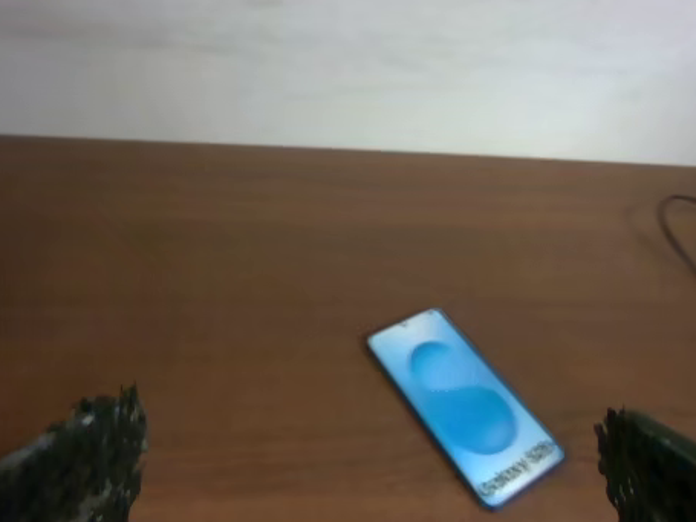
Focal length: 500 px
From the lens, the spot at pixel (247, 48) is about 55 cm away.
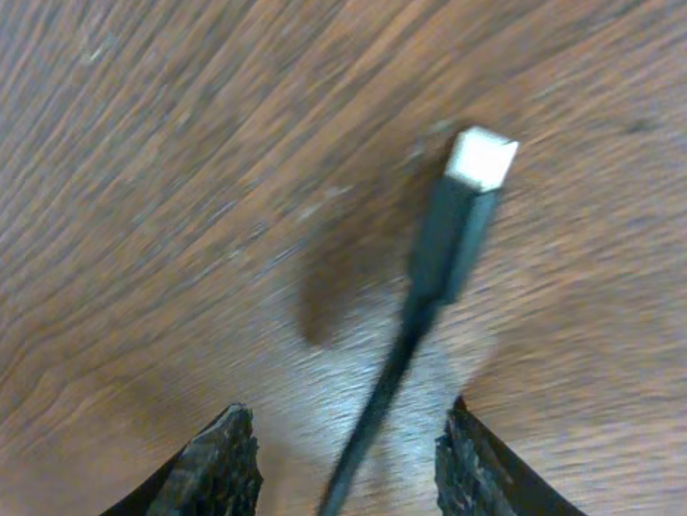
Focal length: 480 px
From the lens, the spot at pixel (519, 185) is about 8 cm away.
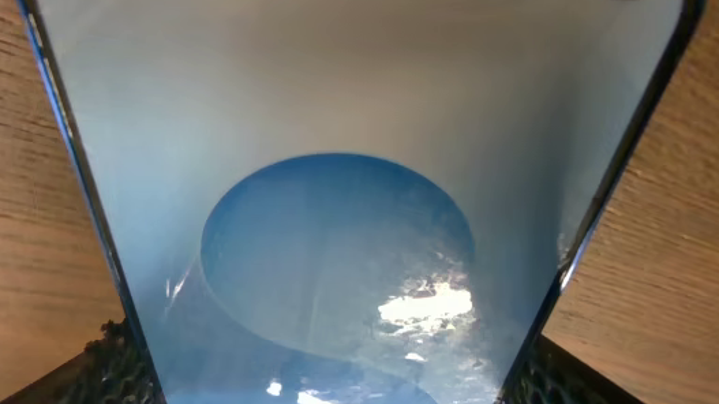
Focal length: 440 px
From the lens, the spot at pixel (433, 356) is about 8 cm away.
